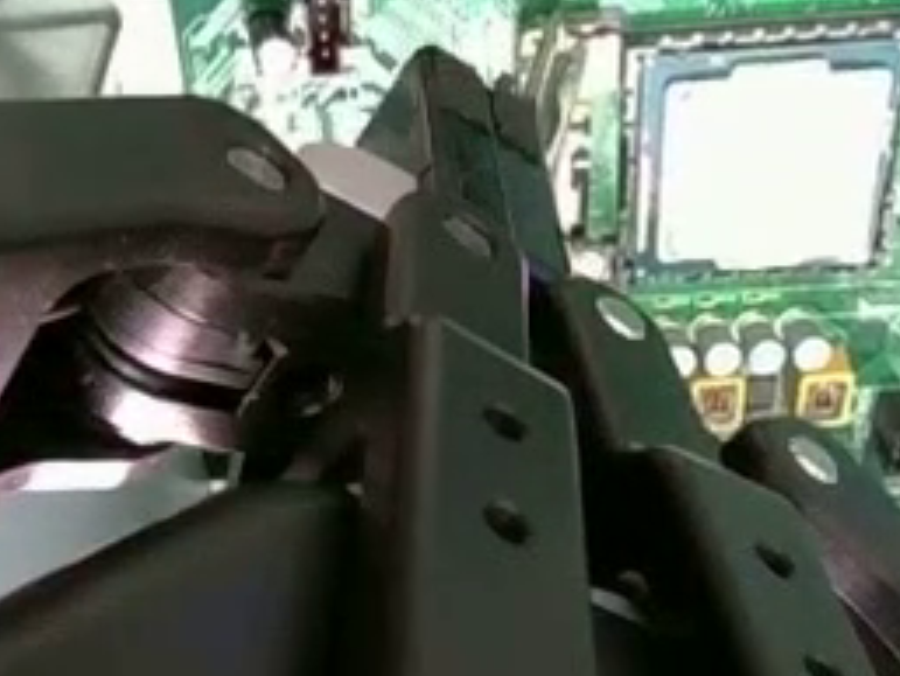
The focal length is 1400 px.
[request] The small flat square silvery-grey cpu narrower than 70 mm? Yes or no?
[reply] yes
[request] Would the small flat square silvery-grey cpu need to be nudged right or left to be horizontally centred in the image?
[reply] left
